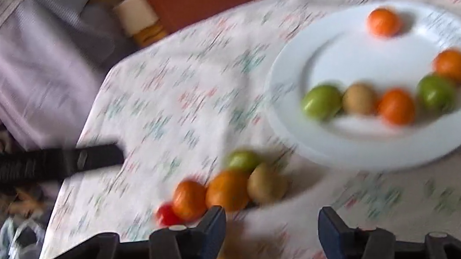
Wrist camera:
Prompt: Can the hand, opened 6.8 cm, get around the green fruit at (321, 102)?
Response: yep

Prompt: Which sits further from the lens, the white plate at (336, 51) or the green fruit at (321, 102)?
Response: the white plate

